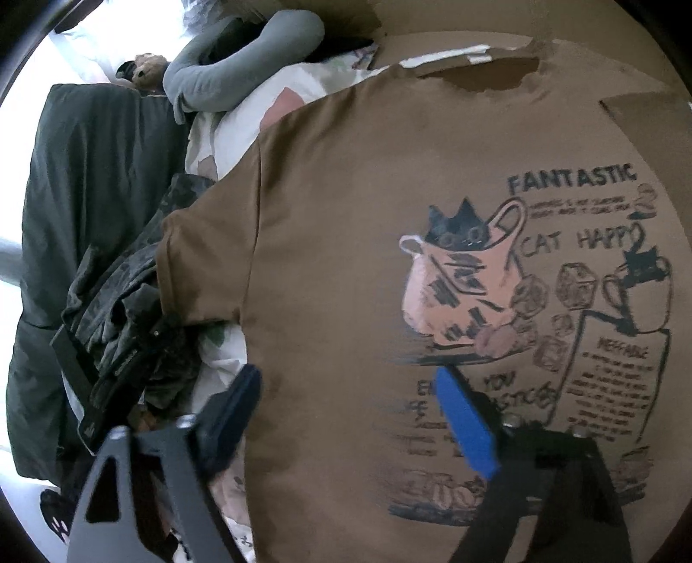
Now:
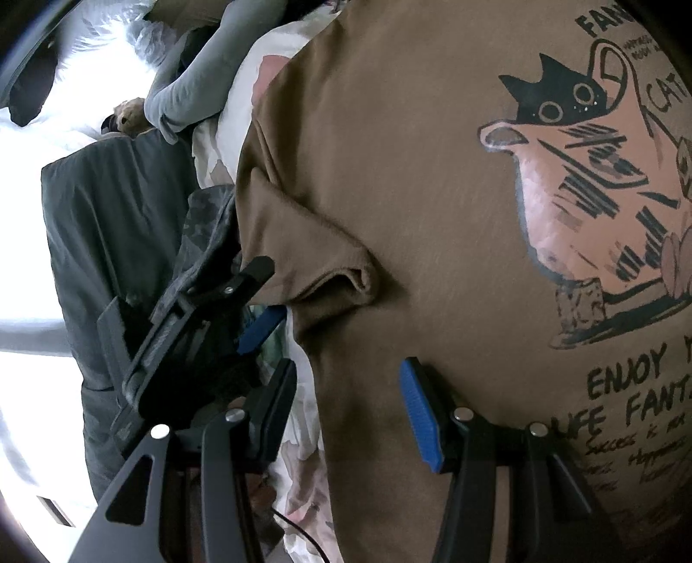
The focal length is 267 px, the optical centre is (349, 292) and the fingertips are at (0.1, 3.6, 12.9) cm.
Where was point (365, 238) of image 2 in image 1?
[302, 273]
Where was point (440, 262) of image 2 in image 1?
[347, 303]
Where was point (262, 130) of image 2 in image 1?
[261, 159]
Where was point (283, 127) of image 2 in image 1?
[276, 166]
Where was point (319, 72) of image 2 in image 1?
[322, 133]
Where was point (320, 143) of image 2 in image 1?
[296, 193]
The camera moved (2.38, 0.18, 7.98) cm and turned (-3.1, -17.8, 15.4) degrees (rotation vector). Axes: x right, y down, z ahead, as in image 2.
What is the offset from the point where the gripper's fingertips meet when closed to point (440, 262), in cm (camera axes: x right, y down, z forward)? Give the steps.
Match in image 1: (347, 303)
Lens distortion: small
Corrected for the turn = (347, 303) rotated by (3.1, 17.8, -15.4) degrees = (433, 277)
Shift in y = 277 - 262 = 15 px
Pixels from centre = 277 - 292 = -15 px
Depth = (focal length × move down - pixels from centre × move ahead) / shift = (267 × 0.18 - (-15) × 7.98) / 15 = (48.06 - (-119.7)) / 15 = 167.76 / 15 = 11.2 cm
Right of the camera ≈ 4.0 cm
Down from the camera ≈ -1.3 cm
Offset = (right, down, depth) - fingertips = (4.0, -1.3, 11.2) - (0.1, 3.6, 12.9) = (3.9, -4.9, -1.7) cm
Is that point where the fingertips would close? no
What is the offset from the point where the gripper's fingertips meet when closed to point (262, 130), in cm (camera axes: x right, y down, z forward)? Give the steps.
Match in image 1: (261, 159)
Lens distortion: large, but it has little effect on this depth
Corrected for the turn = (261, 159) rotated by (3.1, 17.8, -15.4) degrees = (313, 167)
Shift in x = 313 - 262 = 51 px
Pixels from centre = 313 - 349 = -36 px
Depth = (focal length × move right - pixels from centre × move ahead) / shift = (267 × 2.38 - (-36) × 7.98) / 51 = (635.46 - (-287.28)) / 51 = 922.74 / 51 = 18.1 cm
Right of the camera ≈ -7.1 cm
Down from the camera ≈ -13.2 cm
Offset = (right, down, depth) - fingertips = (-7.1, -13.2, 18.1) - (0.1, 3.6, 12.9) = (-7.2, -16.8, 5.2) cm
Is that point where the fingertips would close? no
